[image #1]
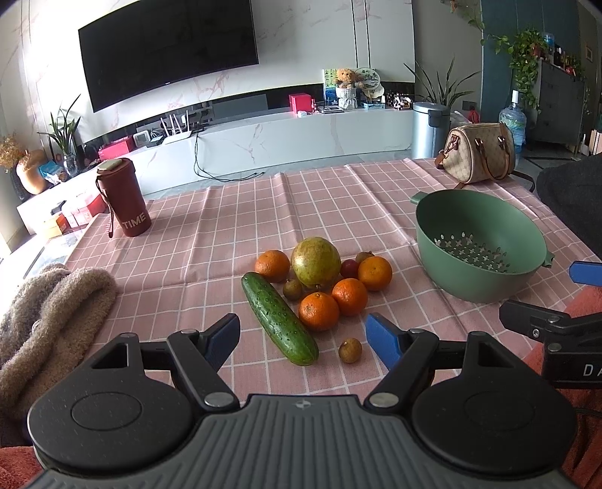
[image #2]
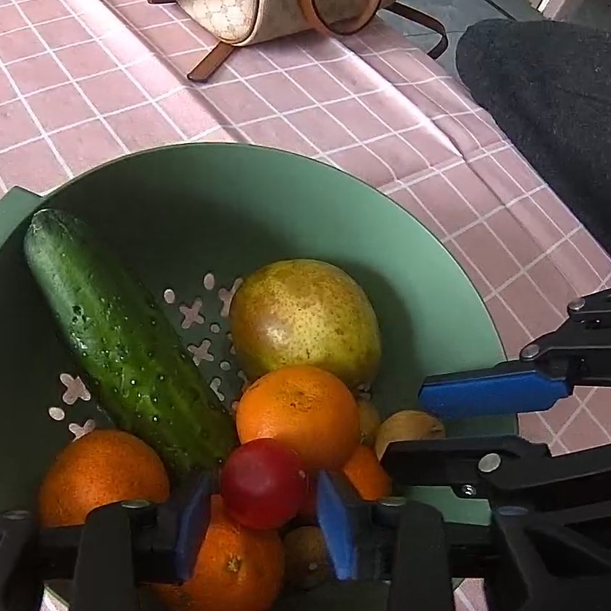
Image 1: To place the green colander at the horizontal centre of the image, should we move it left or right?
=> Left
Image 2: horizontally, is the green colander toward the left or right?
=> Left
